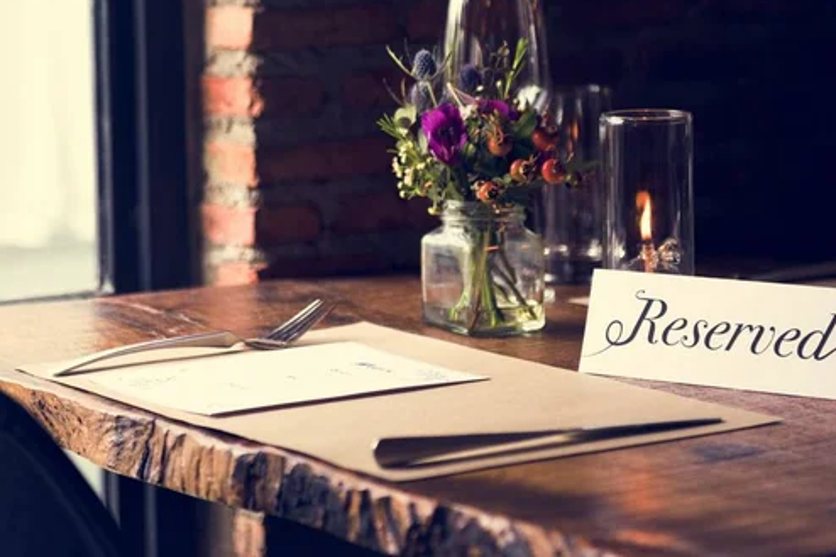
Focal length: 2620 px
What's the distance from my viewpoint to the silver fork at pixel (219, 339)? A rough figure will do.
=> Depth: 151 centimeters.
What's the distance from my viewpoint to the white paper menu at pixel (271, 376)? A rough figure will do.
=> Depth: 143 centimeters.
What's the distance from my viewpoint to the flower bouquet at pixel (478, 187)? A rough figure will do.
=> Depth: 154 centimeters.
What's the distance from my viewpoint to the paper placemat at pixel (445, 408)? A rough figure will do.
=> Depth: 135 centimeters.
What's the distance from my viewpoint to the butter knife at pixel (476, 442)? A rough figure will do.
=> Depth: 127 centimeters.
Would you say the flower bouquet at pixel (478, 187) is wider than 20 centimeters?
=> no
